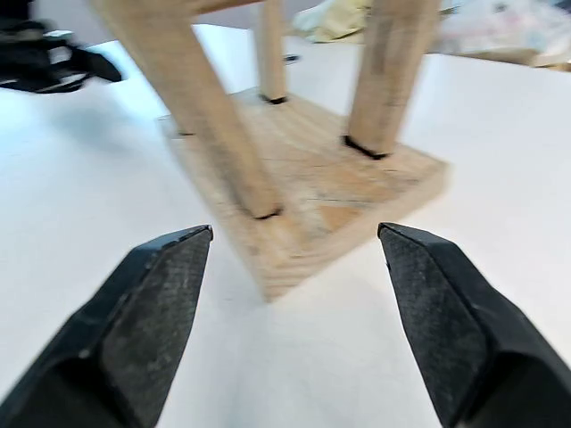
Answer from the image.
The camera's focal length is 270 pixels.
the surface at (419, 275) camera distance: 7 centimeters
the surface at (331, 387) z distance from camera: 11 centimeters
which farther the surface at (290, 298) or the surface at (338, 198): the surface at (338, 198)
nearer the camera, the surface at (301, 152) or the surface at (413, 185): the surface at (413, 185)
